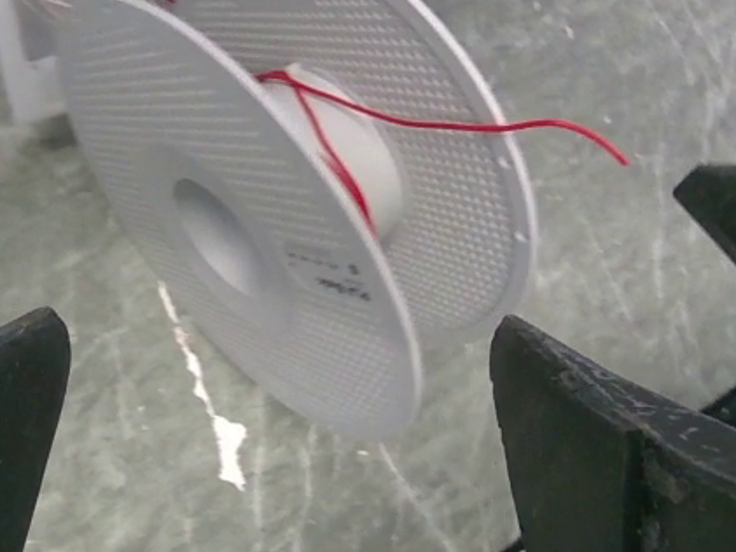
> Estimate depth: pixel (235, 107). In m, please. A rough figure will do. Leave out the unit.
0.21
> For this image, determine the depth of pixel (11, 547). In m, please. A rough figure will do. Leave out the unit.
0.12
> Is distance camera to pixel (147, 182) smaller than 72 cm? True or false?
True
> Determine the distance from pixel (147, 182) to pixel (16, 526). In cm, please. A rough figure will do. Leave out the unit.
20
